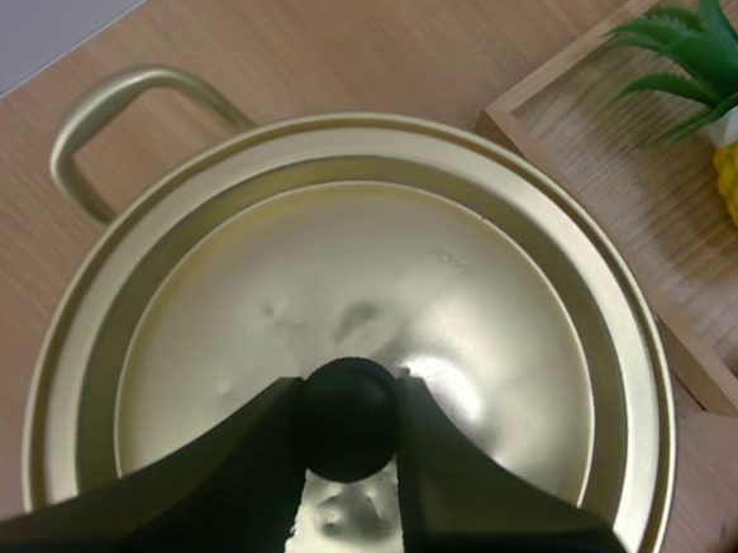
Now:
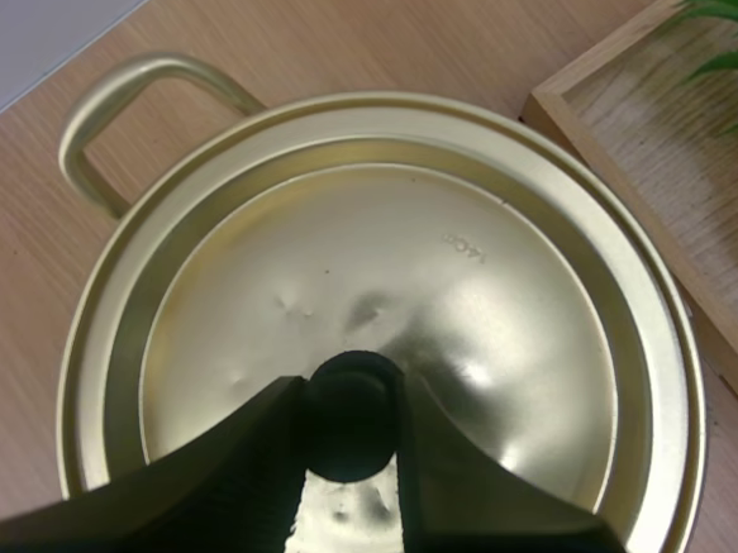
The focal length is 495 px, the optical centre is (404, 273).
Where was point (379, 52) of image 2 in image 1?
[342, 75]
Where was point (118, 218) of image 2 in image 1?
[104, 225]
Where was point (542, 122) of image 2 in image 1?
[495, 135]
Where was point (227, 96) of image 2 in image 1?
[214, 106]
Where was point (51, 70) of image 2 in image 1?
[8, 88]
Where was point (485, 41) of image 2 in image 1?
[439, 66]
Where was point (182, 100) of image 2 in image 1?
[150, 119]
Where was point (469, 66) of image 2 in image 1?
[425, 88]
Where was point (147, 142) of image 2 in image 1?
[113, 159]
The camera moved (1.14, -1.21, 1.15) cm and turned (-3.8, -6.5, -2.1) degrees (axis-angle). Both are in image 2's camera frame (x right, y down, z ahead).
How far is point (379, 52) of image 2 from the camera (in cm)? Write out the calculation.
Match in image 1: (342, 75)
Lens distortion: small
Without the rotation = (342, 75) rotated by (3.8, 6.5, 2.1) degrees = (406, 36)
Disparity in x = 406 - 379 = 27 px
Pixels from centre = 406 - 404 = 2 px
Depth = (focal length × move right - pixels from centre × move ahead) / disparity = (495 × 1.14 - 2 × 1.15) / 27 = (564.3 - 2.3) / 27 = 562 / 27 = 20.8 cm
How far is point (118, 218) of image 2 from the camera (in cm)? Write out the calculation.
Match in image 1: (104, 225)
Lens distortion: small
Without the rotation = (104, 225) rotated by (3.8, 6.5, 2.1) degrees = (176, 186)
Disparity in x = 176 - 118 = 58 px
Pixels from centre = 176 - 404 = -228 px
Depth = (focal length × move right - pixels from centre × move ahead) / disparity = (495 × 1.14 - (-228) × 1.15) / 58 = (564.3 - (-262.2)) / 58 = 826.5 / 58 = 14.2 cm
